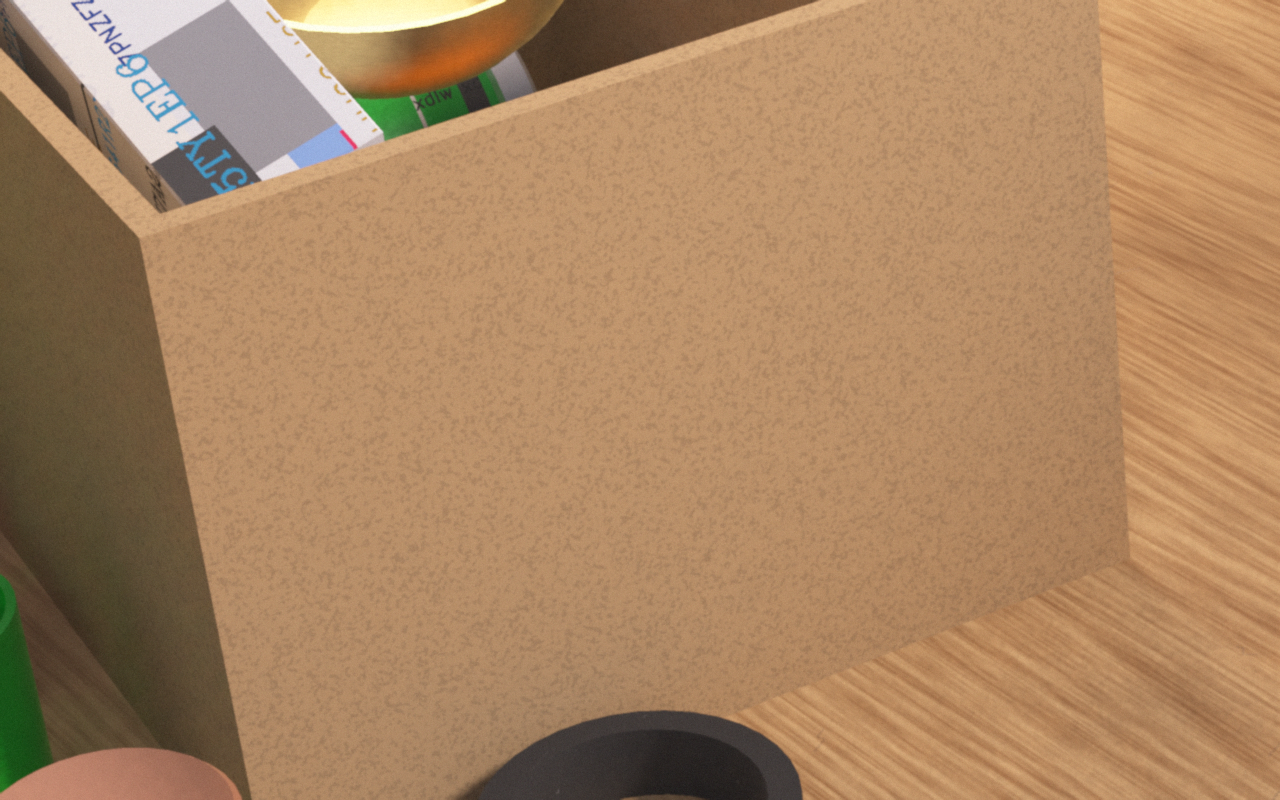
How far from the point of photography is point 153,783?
1027mm

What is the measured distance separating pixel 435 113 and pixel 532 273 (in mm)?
290

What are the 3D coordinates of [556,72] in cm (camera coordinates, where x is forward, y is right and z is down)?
(153.7, -3.3, -12.9)

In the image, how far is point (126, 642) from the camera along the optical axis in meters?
1.211

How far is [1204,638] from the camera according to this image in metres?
1.202

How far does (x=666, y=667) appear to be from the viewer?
3.858 ft

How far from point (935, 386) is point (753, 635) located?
0.309 ft

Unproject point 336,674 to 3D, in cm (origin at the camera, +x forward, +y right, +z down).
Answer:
(112.0, -8.7, 7.9)

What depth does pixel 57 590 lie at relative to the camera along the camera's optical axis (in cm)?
128.3

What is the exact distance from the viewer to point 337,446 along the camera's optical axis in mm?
1088

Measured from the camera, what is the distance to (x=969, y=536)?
47.64 inches

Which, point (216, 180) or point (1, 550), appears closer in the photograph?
point (216, 180)

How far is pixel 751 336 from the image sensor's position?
113.9cm

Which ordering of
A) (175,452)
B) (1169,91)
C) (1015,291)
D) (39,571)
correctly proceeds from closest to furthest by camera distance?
(175,452)
(1015,291)
(39,571)
(1169,91)

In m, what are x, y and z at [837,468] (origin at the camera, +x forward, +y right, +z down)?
(1.174, 0.060, 0.021)

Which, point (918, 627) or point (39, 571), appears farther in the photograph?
point (39, 571)

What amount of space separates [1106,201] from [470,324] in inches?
8.35

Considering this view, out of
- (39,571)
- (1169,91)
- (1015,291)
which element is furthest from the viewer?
(1169,91)

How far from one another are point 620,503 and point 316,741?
11.3 cm

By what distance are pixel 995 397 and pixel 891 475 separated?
0.041 m

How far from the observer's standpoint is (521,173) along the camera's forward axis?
42.47 inches

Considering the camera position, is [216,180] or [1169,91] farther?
[1169,91]

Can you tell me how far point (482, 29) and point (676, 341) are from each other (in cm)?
15.9
